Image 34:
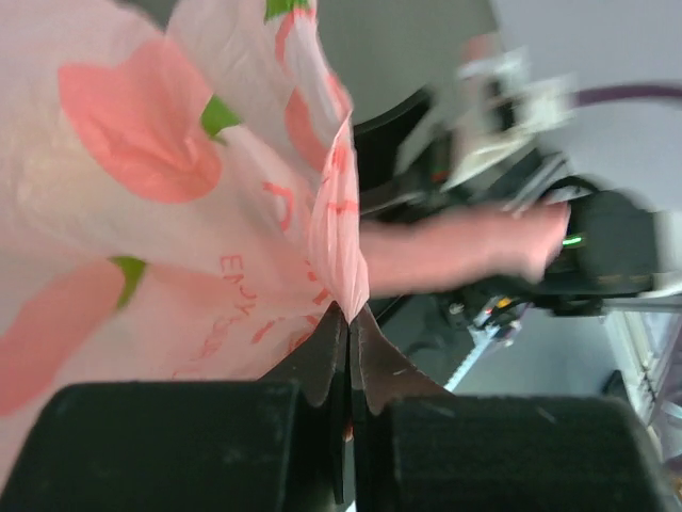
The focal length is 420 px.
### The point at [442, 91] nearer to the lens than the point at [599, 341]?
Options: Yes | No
Yes

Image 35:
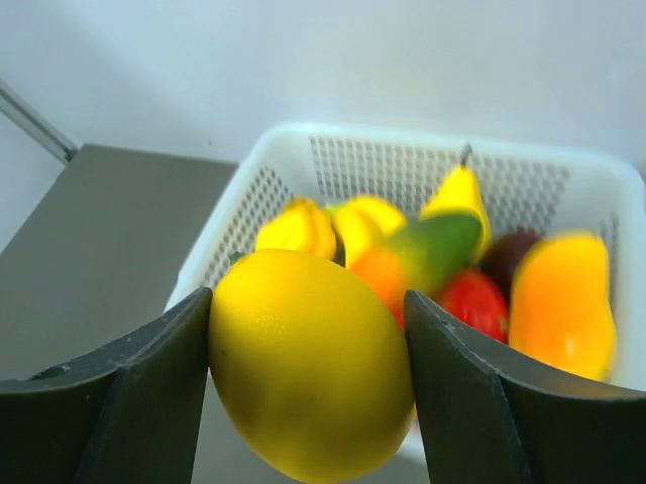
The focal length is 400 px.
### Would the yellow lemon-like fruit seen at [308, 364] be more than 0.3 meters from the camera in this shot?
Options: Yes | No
No

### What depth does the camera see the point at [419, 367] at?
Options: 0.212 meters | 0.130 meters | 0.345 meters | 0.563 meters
0.130 meters

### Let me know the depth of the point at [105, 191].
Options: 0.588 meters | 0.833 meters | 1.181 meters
0.588 meters

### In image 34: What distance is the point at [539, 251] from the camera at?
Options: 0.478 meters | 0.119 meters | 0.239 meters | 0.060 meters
0.239 meters

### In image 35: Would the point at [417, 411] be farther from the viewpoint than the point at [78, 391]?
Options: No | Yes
Yes

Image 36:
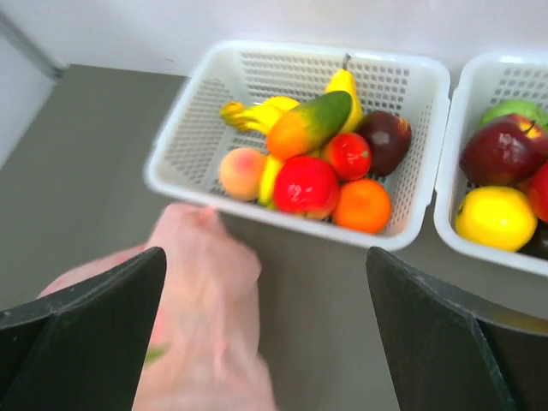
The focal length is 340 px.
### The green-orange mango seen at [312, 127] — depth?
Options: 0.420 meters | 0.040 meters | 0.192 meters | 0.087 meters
0.420 meters

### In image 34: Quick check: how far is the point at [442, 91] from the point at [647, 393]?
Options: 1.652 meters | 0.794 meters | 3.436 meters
0.794 meters

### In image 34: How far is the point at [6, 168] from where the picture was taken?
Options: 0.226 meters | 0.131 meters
0.226 meters

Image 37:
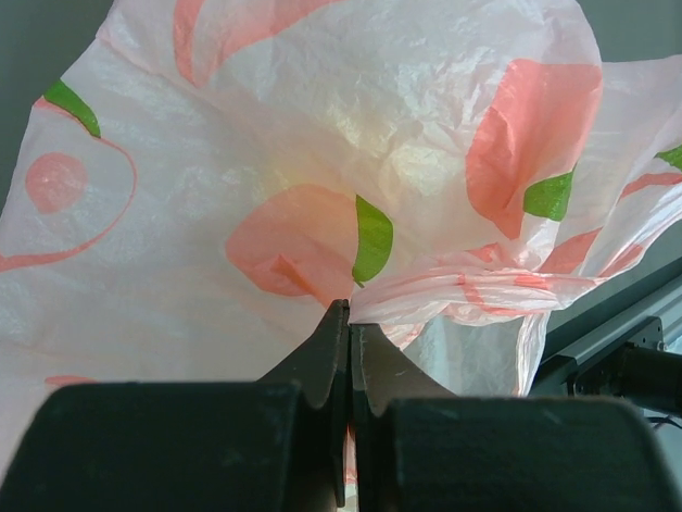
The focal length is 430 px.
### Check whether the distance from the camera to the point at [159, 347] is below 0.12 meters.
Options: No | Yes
No

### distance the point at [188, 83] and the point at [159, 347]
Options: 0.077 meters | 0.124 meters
0.124 meters

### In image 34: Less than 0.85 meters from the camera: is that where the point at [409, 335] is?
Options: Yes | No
Yes

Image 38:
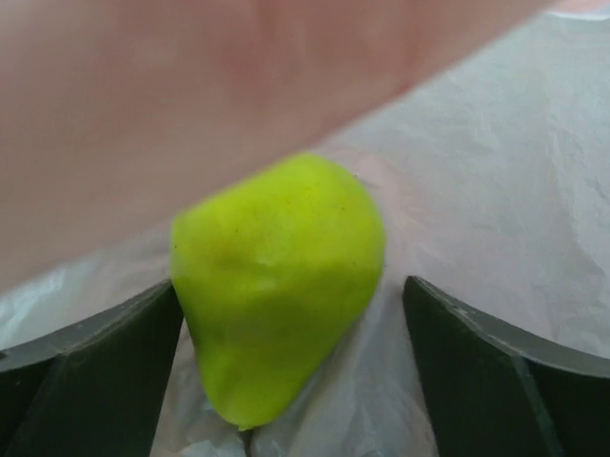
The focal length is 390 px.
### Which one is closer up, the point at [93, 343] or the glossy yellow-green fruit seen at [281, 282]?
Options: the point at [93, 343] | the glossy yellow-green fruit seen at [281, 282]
the point at [93, 343]

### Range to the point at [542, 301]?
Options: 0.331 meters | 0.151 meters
0.151 meters

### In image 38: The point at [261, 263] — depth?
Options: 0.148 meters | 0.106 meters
0.106 meters

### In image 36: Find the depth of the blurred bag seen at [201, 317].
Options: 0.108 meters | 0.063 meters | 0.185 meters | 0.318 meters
0.318 meters

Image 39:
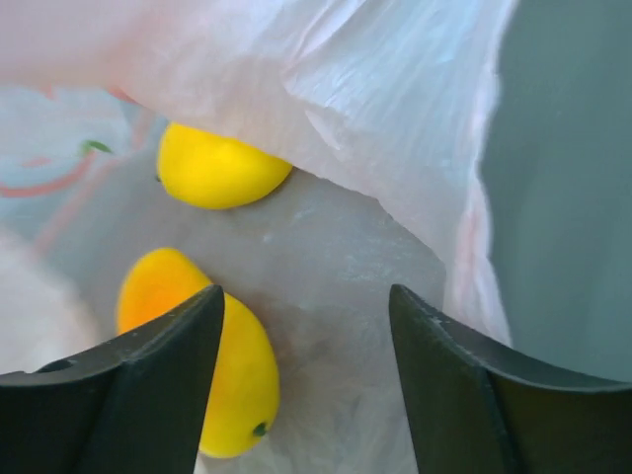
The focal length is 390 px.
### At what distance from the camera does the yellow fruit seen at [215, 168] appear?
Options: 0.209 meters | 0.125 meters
0.209 meters

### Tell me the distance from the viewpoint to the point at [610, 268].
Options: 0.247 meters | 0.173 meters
0.173 meters

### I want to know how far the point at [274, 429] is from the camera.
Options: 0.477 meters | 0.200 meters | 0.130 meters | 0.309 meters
0.200 meters

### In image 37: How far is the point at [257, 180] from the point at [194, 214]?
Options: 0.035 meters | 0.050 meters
0.035 meters

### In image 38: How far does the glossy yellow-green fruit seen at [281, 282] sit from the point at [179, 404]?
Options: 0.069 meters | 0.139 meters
0.069 meters

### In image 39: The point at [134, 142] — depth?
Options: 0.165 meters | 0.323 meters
0.323 meters

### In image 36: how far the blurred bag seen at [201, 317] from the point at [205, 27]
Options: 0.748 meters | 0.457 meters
0.457 meters

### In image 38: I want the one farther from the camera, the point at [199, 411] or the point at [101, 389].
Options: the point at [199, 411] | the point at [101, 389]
the point at [199, 411]

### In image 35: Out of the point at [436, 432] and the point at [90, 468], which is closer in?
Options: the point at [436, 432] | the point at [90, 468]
the point at [90, 468]

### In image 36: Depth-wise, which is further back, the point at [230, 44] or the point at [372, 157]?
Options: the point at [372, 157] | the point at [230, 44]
the point at [230, 44]

